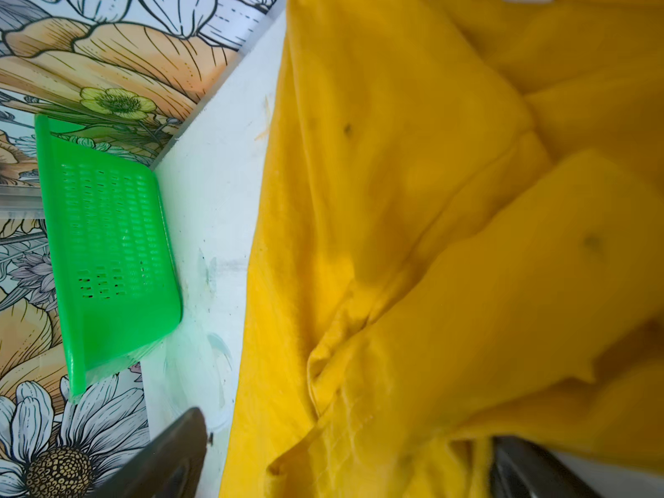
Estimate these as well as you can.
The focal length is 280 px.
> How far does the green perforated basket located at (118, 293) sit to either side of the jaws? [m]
left: 0.210
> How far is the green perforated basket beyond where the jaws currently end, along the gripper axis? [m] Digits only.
0.165
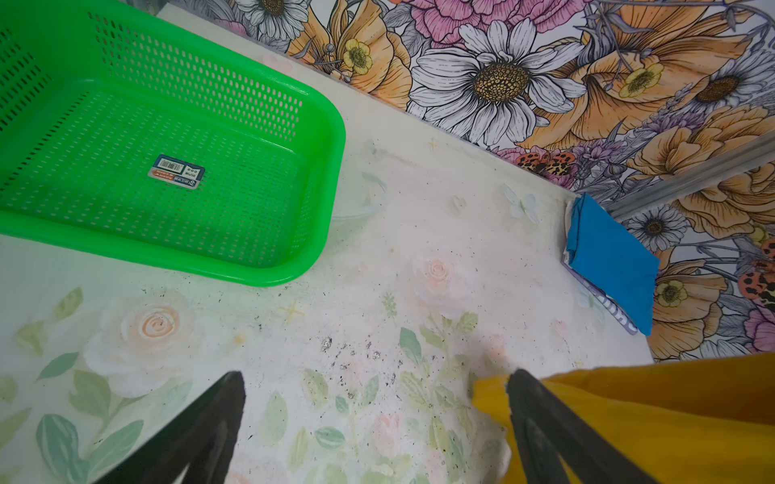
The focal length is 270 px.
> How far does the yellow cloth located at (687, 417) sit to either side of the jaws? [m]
right: 0.233
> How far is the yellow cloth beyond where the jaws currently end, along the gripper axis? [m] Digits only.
0.060
